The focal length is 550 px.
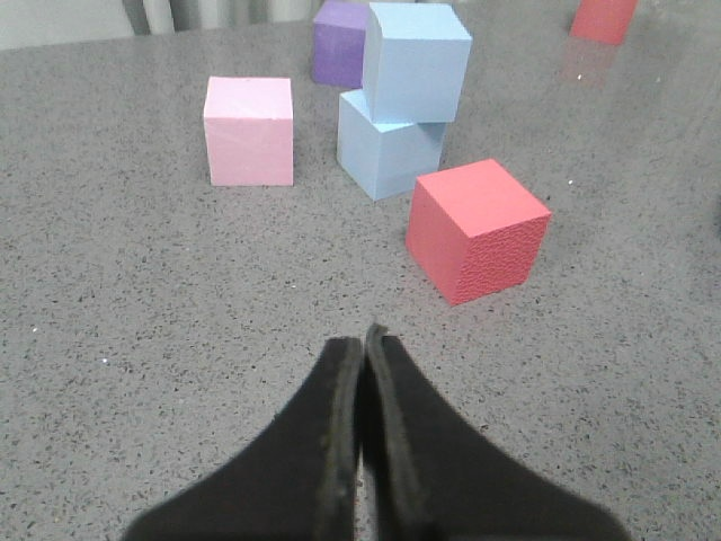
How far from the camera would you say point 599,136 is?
0.522 meters

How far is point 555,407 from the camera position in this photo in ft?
0.998

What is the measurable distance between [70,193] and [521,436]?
34.7cm

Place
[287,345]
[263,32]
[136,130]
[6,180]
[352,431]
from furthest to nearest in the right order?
[263,32], [136,130], [6,180], [287,345], [352,431]

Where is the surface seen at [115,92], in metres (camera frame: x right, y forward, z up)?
(-0.229, 0.518, 0.142)

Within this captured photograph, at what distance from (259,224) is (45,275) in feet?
0.451

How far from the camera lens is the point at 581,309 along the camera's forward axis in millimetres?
359

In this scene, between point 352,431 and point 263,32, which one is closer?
point 352,431

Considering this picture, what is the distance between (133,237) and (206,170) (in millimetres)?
87

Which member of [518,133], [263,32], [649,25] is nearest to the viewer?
[518,133]

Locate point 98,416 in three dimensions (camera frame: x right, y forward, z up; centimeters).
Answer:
(-13.3, 28.2, -8.6)

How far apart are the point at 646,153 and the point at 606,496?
340mm

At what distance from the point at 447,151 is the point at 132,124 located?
274 millimetres

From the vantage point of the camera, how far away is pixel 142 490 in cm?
25.6

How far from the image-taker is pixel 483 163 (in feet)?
1.202

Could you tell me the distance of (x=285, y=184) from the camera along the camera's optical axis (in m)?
0.430

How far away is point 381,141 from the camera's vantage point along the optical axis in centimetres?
38.8

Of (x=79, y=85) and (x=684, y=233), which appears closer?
(x=684, y=233)

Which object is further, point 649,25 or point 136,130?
point 649,25

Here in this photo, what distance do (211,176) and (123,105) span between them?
15.0 centimetres

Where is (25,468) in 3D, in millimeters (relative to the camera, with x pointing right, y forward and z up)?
(-157, 260, -104)

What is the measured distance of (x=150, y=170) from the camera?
1.425ft

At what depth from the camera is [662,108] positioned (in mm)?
570
